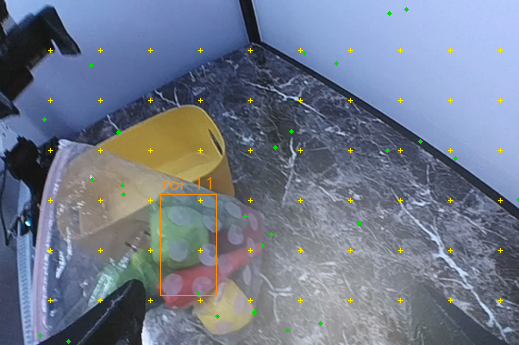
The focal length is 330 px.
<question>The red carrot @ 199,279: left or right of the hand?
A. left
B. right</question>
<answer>A.</answer>
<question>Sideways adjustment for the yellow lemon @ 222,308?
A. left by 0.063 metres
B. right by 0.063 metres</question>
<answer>A.</answer>
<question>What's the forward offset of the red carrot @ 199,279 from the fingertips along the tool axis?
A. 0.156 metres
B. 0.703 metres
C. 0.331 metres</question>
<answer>A.</answer>
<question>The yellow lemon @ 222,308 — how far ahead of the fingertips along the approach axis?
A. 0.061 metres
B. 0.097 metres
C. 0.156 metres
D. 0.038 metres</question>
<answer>C.</answer>
